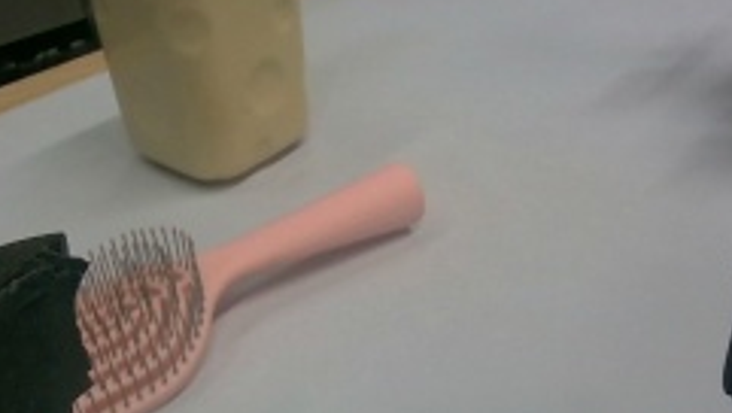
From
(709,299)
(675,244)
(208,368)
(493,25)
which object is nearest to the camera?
(208,368)

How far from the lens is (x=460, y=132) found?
1.277 feet

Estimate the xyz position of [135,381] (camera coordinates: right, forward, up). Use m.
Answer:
(-0.080, 0.223, -0.061)

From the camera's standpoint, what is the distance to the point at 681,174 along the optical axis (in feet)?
1.127

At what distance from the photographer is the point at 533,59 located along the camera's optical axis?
0.475m

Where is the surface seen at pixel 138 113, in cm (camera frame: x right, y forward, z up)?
(-12.0, 34.3, 4.8)

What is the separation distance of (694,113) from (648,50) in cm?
9.9

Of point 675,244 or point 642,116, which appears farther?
point 642,116

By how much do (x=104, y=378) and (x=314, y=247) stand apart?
0.316 feet

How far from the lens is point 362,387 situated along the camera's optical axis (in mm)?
234

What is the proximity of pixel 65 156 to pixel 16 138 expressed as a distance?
0.162 feet

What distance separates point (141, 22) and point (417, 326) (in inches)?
7.34

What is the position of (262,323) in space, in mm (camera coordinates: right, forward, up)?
(-42, 261, -47)

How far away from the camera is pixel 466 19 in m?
0.547

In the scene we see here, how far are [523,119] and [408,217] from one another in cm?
13.8

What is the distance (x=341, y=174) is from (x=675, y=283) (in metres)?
0.169

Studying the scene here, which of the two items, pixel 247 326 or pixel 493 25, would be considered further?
pixel 493 25

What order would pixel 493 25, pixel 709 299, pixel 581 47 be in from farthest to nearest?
pixel 493 25 → pixel 581 47 → pixel 709 299

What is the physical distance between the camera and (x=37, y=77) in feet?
1.777

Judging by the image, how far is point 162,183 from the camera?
353mm

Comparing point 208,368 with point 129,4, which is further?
point 129,4

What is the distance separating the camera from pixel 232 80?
0.316 m

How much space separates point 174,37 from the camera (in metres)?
0.297
